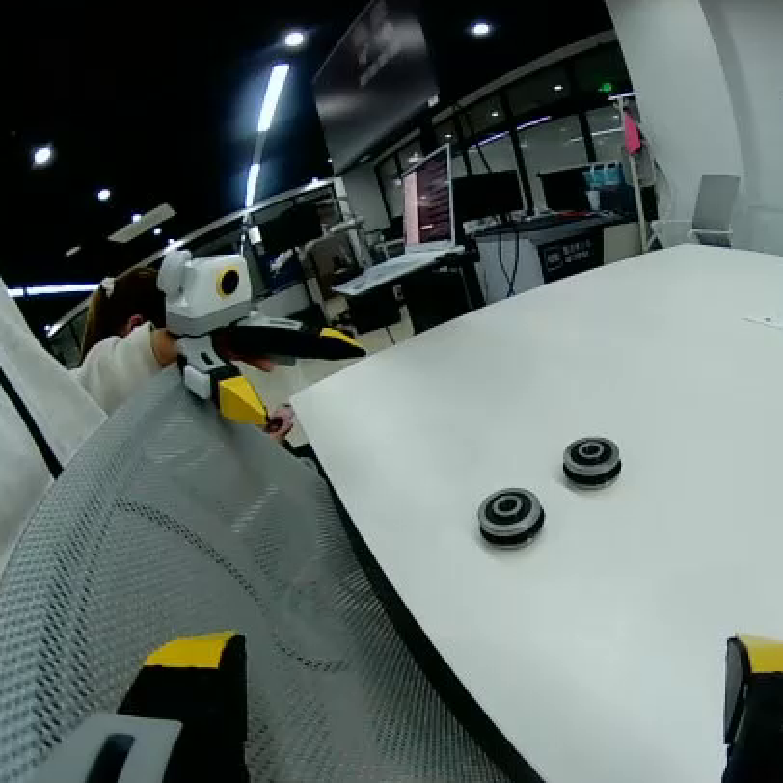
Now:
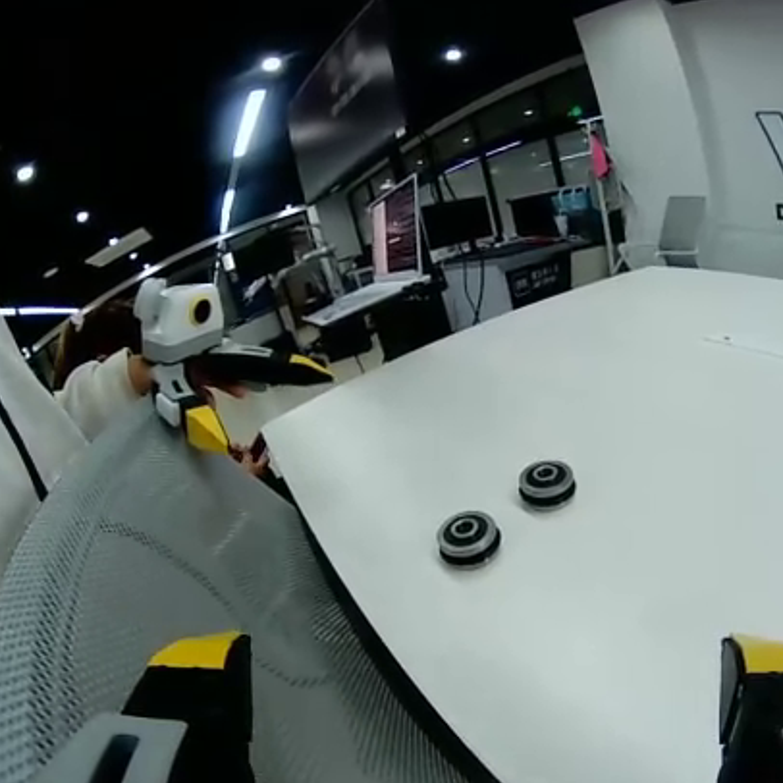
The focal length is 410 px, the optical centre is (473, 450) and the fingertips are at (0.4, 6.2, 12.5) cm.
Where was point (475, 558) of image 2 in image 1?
[517, 538]
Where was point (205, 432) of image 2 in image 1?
[240, 404]
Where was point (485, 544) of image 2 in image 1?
[528, 524]
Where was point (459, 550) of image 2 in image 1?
[501, 529]
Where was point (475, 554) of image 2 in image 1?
[517, 534]
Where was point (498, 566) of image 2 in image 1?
[541, 546]
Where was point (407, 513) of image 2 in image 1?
[445, 490]
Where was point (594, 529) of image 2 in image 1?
[637, 511]
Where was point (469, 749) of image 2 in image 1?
[504, 736]
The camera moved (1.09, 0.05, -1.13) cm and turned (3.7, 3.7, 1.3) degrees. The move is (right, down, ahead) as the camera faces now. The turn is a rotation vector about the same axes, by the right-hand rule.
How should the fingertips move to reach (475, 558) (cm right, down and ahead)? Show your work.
Match in image 1: (517, 538)
Lens distortion: small
With the camera's turn undone = (517, 538) rotated by (-3.7, -3.7, -1.3) degrees = (493, 565)
Parallax in x = 493 - 475 = 18 px
Pixels from centre = 493 - 473 = 20 px
Depth = (focal length · move right - pixels from centre · move ahead) / parallax = (410 · 1.09 - 20 · (-1.13)) / 18 = (446.9 - (-22.6)) / 18 = 469.5 / 18 = 26.1 cm
Right of the camera = (x - centre x) · depth / focal length = (475 - 473) · 26.1 / 410 = 0.1 cm
Down from the camera = (y - centre y) · depth / focal length = (558 - 450) · 26.1 / 410 = 6.9 cm
Offset = (right, down, depth) - fingertips = (0.1, 6.9, 26.1) - (0.4, 6.2, 12.5) = (-0.3, 0.7, 13.6) cm
Would the fingertips close on that exact spot? no
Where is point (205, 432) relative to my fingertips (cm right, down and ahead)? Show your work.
Match in image 1: (240, 404)
Lens distortion: too large to triangulate
Depth ≈ 25.1 cm
Right of the camera ≈ -19.4 cm
Down from the camera ≈ -1.3 cm
Offset = (right, down, depth) - fingertips = (-19.4, -1.3, 25.1) - (0.4, 6.2, 12.5) = (-19.8, -7.5, 12.6) cm
Would the fingertips close on that exact spot? no
